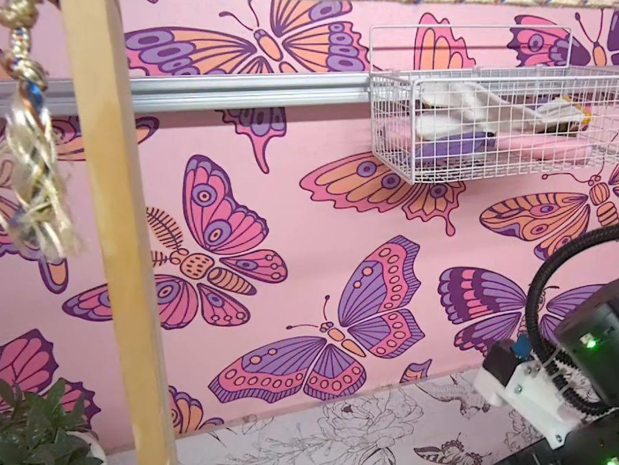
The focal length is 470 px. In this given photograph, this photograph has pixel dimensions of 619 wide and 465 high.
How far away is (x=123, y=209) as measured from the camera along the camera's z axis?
0.590 feet

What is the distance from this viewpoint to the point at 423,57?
1.857ft

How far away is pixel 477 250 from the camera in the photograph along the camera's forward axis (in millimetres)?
647

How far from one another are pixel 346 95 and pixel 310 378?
0.361 meters

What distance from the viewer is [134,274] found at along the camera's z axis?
0.185 metres

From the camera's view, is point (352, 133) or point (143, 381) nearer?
point (143, 381)

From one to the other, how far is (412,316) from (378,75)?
1.036 feet

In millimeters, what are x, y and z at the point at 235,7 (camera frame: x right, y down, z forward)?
(-65, -209, 525)

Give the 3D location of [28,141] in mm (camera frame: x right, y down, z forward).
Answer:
(-81, -24, 167)

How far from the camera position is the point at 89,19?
0.164 meters

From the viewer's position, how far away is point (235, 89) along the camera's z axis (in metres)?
0.522

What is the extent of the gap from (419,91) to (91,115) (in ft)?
1.265

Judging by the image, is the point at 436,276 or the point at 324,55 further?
the point at 436,276

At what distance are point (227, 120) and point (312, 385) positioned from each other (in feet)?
1.142

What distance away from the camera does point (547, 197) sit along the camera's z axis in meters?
0.639

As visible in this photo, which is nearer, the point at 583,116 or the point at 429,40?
the point at 583,116

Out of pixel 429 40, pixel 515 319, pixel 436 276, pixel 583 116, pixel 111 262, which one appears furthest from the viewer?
pixel 515 319

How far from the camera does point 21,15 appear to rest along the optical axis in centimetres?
16.6

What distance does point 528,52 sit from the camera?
581mm

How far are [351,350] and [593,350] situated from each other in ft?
1.425

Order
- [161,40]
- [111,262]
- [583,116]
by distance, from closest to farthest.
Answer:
1. [111,262]
2. [583,116]
3. [161,40]

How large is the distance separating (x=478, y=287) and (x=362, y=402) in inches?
9.22

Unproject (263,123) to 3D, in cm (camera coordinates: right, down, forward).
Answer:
(-4.3, -11.0, 55.8)
